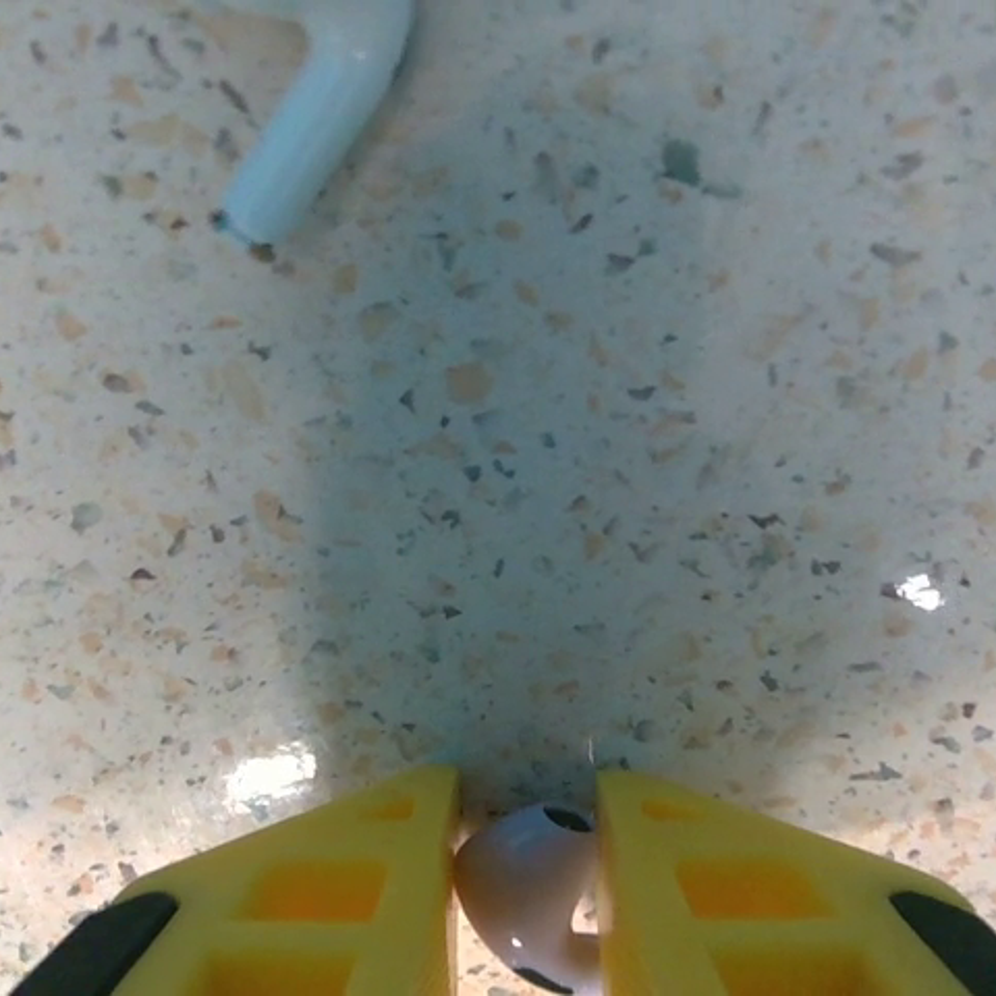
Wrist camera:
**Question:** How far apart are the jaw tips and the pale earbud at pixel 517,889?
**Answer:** The pale earbud at pixel 517,889 lies roughly 1.1 centimetres from the fingertips.

